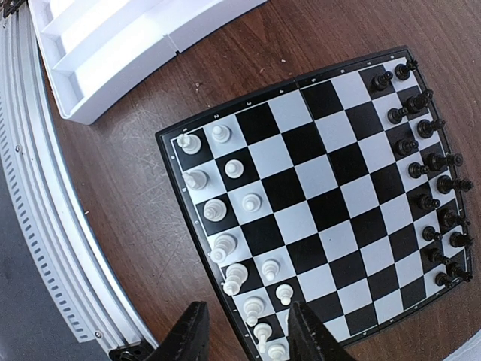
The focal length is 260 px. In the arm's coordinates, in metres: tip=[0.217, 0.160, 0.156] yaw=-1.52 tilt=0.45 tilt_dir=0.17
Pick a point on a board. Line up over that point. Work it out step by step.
Board: pixel (316, 195)
Spot straight below the gripper: (256, 244)
Gap right in the image ≈ 0.054 m
Gap up in the image ≈ 0.043 m
Image right, in the arm's axes = (cos(yaw), sin(yaw)) = (cos(-1.52), sin(-1.52)) = (0.051, -0.999)
Image up, in the arm's axes = (-sin(yaw), cos(yaw)) = (0.999, 0.051)
Move = gap right × image right + gap up × image up = 0.054 × (0.051, -0.999) + 0.043 × (0.999, 0.051) = (0.046, -0.052) m
New position = tip + move = (0.217, 0.160) + (0.046, -0.052) = (0.263, 0.108) m
Length of the move = √(0.046² + (-0.052)²) = 0.069 m
Lined up to begin with (within 0.02 m)? 0.069 ≥ 0.02, so no
